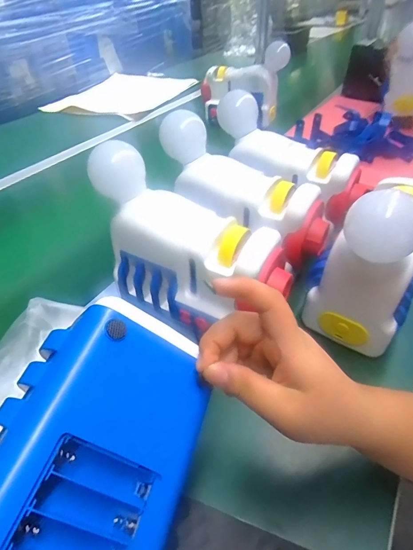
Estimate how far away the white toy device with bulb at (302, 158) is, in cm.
47.9
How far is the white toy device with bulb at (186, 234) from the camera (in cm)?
36.4
